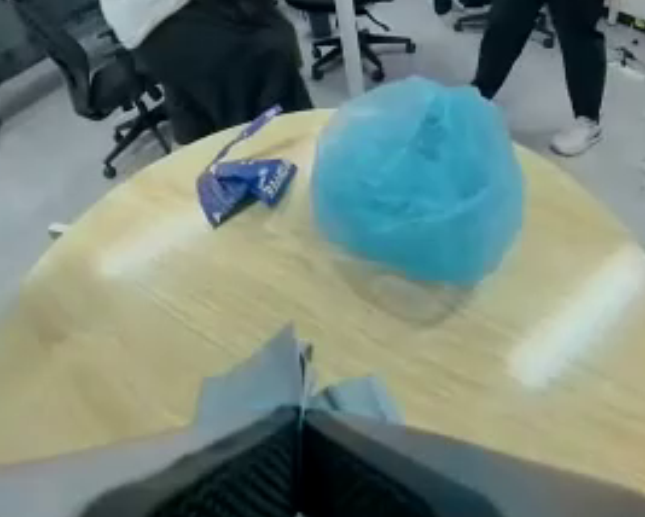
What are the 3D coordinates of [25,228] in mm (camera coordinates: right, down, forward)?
(-1634, -143, 1648)

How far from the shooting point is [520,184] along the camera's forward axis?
21.8 centimetres

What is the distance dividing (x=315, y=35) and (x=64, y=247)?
2.638 metres

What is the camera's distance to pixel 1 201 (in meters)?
1.895

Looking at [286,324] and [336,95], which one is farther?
[336,95]

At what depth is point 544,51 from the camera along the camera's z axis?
184.9cm

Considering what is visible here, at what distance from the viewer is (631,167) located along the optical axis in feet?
3.949

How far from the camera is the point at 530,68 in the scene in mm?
1741

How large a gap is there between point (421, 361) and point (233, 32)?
636 millimetres

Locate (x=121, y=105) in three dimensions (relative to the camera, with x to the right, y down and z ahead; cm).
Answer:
(-95.9, -72.9, 150.7)

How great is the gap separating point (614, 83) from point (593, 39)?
2.751 ft

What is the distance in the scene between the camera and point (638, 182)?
1158 mm

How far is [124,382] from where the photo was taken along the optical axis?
24.9 centimetres

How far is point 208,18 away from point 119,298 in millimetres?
533

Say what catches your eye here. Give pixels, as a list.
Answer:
- grey packet (250,402)

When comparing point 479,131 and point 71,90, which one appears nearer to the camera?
point 479,131

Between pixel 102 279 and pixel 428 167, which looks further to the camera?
pixel 102 279

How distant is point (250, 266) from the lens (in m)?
0.296
